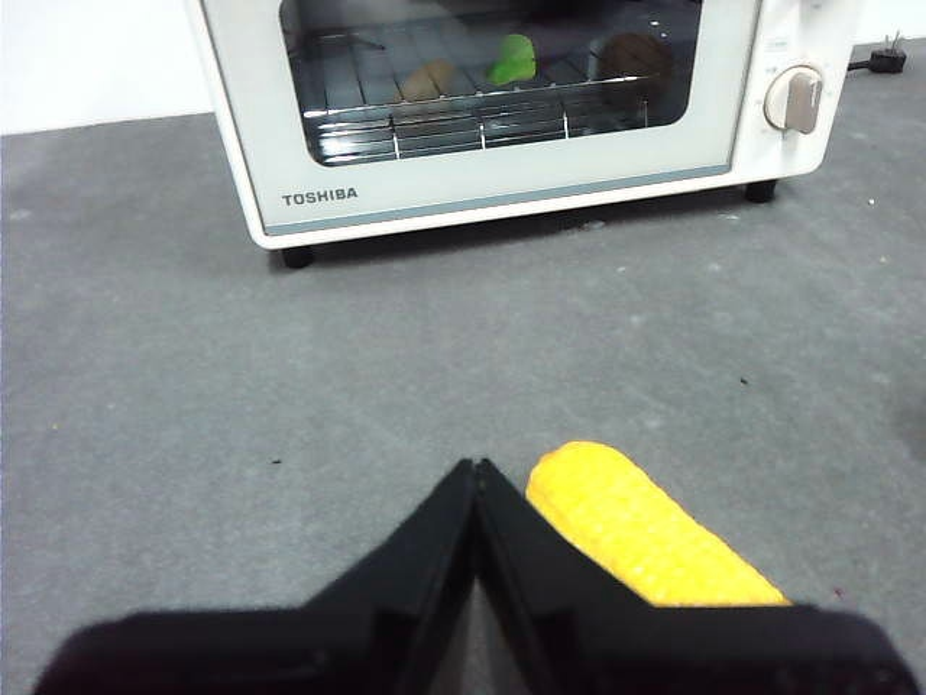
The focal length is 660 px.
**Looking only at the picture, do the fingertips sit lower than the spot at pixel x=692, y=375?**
Yes.

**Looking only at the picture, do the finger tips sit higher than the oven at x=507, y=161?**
No.

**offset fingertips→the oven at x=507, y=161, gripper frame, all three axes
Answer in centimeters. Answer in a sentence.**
That's 1.8 cm right, 3.9 cm up and 29.5 cm forward.

